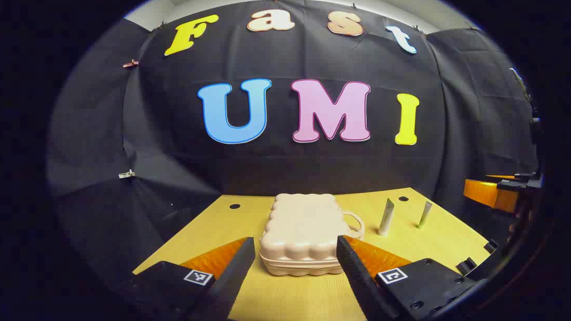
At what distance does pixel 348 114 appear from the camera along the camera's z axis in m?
0.669

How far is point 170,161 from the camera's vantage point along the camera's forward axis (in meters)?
0.749

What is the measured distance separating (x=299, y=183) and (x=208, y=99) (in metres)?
0.625

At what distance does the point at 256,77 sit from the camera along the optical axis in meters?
0.633

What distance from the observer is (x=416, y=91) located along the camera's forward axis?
0.604m

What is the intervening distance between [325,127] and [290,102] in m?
0.195

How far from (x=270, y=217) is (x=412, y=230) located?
21.29 inches

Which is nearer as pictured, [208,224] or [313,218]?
[313,218]

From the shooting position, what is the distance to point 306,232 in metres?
0.366

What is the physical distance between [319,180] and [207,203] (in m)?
0.655

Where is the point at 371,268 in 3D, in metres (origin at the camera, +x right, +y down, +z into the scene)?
(0.057, 0.083, 0.079)

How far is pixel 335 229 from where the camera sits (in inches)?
14.50

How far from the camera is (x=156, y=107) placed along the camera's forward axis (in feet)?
2.149

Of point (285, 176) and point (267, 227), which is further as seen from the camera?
point (285, 176)

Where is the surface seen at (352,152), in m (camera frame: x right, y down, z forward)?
(0.310, -0.043, 0.732)

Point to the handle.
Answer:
(355, 224)

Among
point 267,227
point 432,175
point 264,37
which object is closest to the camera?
point 267,227

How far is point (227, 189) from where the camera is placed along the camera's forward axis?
866 mm
